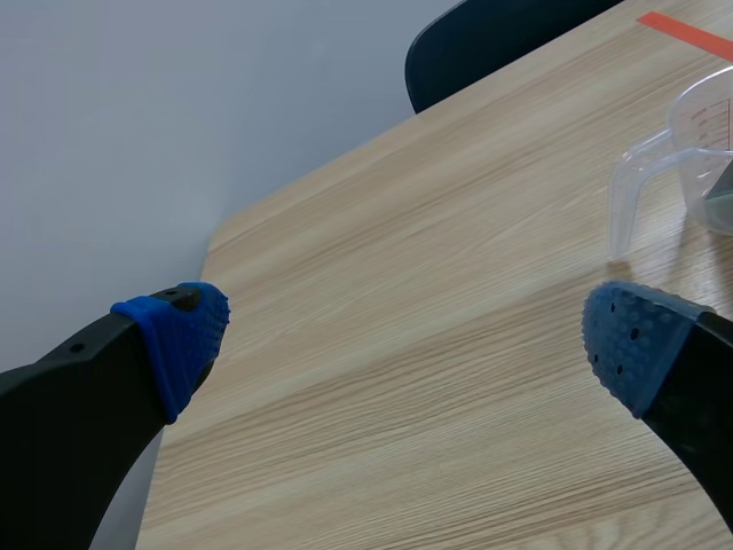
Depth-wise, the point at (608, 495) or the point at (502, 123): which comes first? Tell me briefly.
The point at (608, 495), it seems.
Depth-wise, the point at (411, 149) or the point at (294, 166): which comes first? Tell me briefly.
The point at (411, 149), it seems.
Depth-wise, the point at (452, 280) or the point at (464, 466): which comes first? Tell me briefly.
The point at (464, 466), it seems.
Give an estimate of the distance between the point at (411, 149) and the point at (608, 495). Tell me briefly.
Around 46.1 cm, point to point.
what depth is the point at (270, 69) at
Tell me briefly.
78.3 cm.
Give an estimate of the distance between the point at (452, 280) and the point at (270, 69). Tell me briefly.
Roughly 58.2 cm.
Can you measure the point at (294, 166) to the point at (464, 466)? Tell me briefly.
Roughly 66.3 cm.
